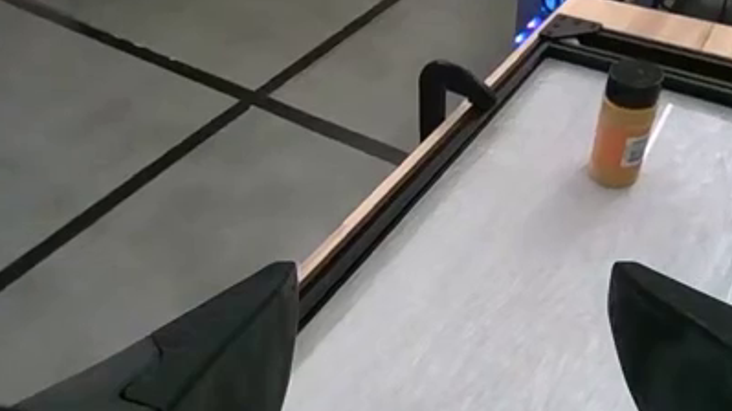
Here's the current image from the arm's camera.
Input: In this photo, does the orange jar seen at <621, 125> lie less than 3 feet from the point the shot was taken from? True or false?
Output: True
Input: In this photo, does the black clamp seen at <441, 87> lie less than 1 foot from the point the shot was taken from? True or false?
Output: False
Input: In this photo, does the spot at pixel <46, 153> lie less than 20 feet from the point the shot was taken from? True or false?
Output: True
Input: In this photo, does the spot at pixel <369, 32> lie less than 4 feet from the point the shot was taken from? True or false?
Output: False
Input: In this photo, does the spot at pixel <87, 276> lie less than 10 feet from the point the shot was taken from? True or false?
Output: True
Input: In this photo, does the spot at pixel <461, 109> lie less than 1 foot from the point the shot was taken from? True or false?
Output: False
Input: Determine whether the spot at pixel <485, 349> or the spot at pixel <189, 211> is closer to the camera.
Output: The spot at pixel <485, 349>
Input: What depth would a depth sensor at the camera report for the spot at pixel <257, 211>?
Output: 6.1 feet
